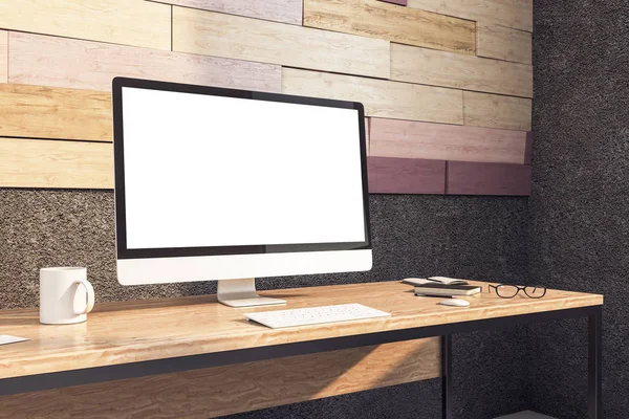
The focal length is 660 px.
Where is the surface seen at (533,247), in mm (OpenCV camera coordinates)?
(839, 147, 2516)

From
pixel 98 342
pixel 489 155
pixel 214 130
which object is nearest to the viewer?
pixel 98 342

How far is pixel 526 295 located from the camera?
1.62m

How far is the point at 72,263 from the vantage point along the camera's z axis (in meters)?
1.63

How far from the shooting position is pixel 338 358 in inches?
78.6

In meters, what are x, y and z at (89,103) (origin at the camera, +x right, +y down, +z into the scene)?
(-0.56, -0.27, 1.64)

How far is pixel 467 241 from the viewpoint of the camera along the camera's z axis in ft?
7.75

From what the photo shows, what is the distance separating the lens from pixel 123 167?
1310mm

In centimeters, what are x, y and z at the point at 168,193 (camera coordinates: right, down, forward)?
(-30, -3, 135)

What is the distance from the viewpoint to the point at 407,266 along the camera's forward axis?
2215mm

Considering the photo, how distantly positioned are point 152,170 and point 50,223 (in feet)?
1.39

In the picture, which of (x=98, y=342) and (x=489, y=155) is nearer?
(x=98, y=342)

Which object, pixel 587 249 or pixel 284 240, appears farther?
pixel 587 249

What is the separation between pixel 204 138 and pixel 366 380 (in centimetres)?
102

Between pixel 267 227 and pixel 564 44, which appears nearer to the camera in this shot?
pixel 267 227

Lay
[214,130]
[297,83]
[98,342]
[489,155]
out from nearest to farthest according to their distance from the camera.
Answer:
[98,342], [214,130], [297,83], [489,155]

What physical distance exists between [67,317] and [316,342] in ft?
1.51

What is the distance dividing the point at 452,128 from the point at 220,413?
124cm

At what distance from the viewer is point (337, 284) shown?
2072 millimetres

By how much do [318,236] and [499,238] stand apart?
1.13 m

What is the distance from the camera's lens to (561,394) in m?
2.39

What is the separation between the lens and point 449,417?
7.18ft

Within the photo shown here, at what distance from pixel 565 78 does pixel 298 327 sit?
171cm
